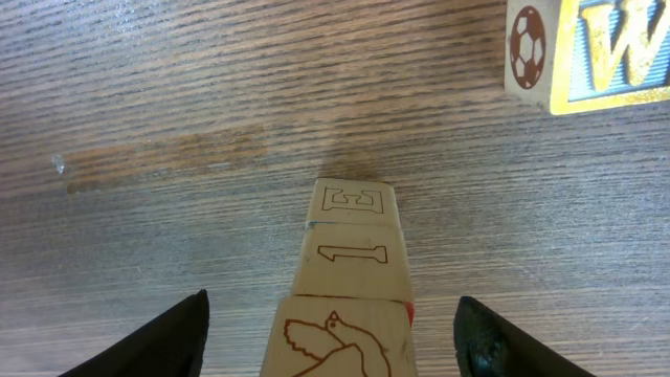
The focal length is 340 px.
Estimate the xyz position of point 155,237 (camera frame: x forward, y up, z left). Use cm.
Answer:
(15.3, -2.2, 8.0)

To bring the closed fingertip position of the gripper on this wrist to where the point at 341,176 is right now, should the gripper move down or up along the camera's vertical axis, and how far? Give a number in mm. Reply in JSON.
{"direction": "up", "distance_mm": 39}

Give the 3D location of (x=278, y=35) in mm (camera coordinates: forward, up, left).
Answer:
(109, 49, 17)

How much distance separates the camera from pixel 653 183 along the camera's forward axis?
4.87 inches

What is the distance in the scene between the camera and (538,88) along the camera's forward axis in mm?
88

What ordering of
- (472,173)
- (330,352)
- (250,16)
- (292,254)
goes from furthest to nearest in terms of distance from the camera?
(292,254), (472,173), (250,16), (330,352)

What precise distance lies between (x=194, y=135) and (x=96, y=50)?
42mm

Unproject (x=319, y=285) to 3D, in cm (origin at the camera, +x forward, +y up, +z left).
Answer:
(8.1, -2.3, 0.3)

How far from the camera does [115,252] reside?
0.523ft

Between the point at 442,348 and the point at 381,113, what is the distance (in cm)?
12.8

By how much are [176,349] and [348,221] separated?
0.057 m

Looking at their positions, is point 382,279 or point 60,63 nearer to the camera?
point 382,279

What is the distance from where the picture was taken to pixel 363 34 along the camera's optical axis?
107mm

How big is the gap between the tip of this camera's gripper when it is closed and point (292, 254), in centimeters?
6.0

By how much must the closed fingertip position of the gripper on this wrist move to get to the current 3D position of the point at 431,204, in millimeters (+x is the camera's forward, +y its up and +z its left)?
(40, 28, -40)

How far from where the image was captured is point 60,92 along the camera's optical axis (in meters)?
0.124

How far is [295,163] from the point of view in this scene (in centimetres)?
13.1

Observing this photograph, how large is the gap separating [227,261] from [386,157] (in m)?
0.087

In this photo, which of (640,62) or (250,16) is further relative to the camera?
(250,16)

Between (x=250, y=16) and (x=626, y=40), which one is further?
(x=250, y=16)

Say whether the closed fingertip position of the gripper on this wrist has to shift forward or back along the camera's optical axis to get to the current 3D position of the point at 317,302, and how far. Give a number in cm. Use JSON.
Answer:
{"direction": "back", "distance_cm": 1.8}

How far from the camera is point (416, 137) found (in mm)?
122

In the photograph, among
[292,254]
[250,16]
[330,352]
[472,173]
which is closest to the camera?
[330,352]

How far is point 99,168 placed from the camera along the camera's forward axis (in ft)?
0.453

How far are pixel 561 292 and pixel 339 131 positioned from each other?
12.4cm

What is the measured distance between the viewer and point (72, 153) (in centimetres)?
13.6

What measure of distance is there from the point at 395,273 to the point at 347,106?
0.060 metres
